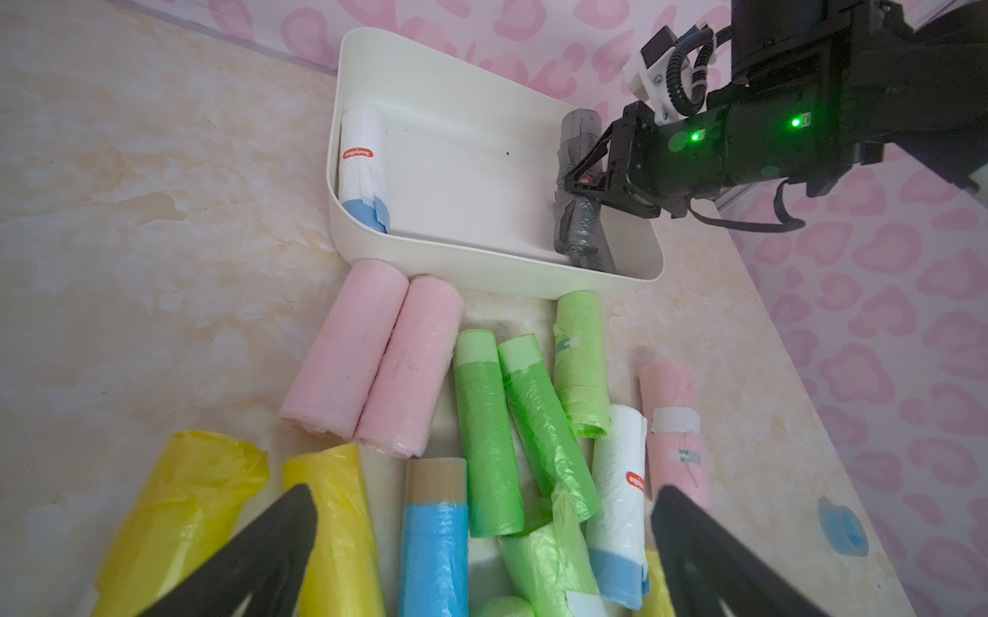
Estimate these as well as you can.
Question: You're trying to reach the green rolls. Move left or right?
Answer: right

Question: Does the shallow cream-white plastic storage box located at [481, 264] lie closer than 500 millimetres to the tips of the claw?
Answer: yep

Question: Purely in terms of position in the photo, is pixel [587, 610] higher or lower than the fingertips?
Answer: lower

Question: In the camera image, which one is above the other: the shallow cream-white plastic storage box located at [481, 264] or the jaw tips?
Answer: the shallow cream-white plastic storage box located at [481, 264]

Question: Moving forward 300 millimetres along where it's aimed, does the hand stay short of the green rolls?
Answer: nope

